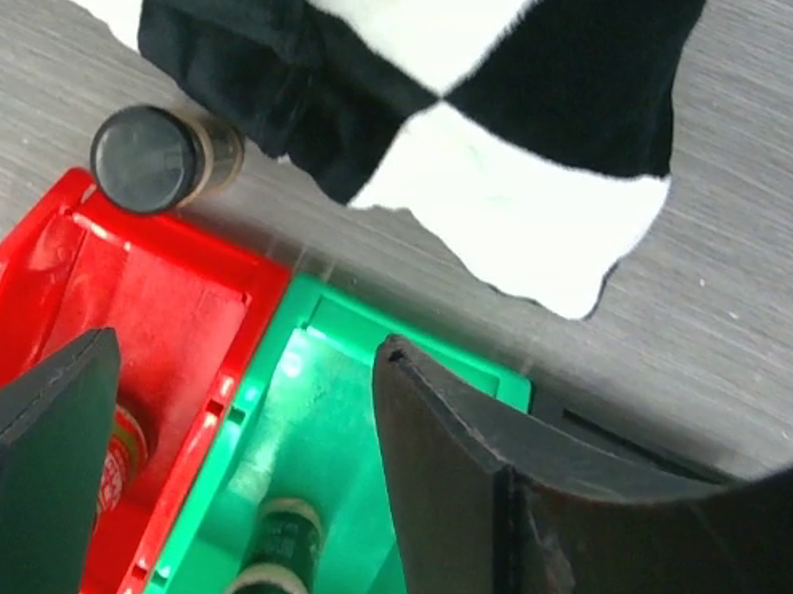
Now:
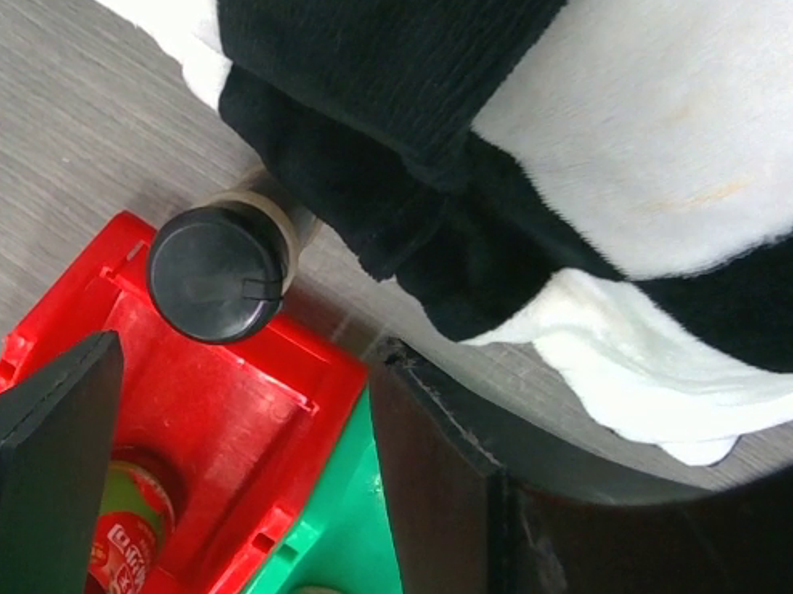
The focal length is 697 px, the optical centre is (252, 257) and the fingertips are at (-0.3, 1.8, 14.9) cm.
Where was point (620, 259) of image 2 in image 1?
[429, 80]
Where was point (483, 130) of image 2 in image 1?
out of view
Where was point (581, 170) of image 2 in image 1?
[377, 5]
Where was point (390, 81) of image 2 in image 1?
out of view
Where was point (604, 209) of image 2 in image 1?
[401, 34]
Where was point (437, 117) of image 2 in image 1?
out of view
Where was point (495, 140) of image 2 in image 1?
[325, 6]
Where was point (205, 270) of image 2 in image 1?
[136, 152]
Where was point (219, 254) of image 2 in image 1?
[145, 138]
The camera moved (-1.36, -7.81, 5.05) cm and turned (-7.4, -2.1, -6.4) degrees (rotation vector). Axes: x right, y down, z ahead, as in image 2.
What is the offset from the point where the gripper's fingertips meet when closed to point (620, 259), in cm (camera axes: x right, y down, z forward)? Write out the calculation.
Same point in image 1: (429, 80)
Lens distortion: small
Corrected for the turn = (429, 80) rotated by (7.4, 2.1, 6.4) degrees = (489, 2)
Disparity in y = 2 - 259 = -257 px
Pixels from centre = 2 - 257 = -255 px
Depth = (focal length * move down - pixels from centre * move ahead) / disparity = (697 * (-7.81) - (-255) * 5.05) / (-257) = (-5443.57 - (-1287.75)) / (-257) = -4155.82 / (-257) = 16.2 cm
Right of the camera = (x - centre x) * depth / focal length = (620 - 252) * 16.2 / 697 = 8.6 cm
Down from the camera = (y - centre y) * depth / focal length = (259 - 257) * 16.2 / 697 = 0.0 cm
Offset = (right, down, depth) - fingertips = (8.6, 0.0, 16.2) - (-0.3, 1.8, 14.9) = (8.9, -1.8, 1.3) cm
If I closed now, would that point be between the fingertips? no
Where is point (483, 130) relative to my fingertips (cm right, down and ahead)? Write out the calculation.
Same point in image 1: out of view, so can't triangulate
Estimated depth ~ 15.5 cm
Right of the camera = (x - centre x) * depth / focal length = (483 - 252) * 15.5 / 697 = 5.1 cm
Down from the camera = (y - centre y) * depth / focal length = (130 - 257) * 15.5 / 697 = -2.8 cm
Offset = (right, down, depth) - fingertips = (5.1, -2.8, 15.5) - (-0.3, 1.8, 14.9) = (5.4, -4.6, 0.6) cm
If I closed now, would that point be between the fingertips? no
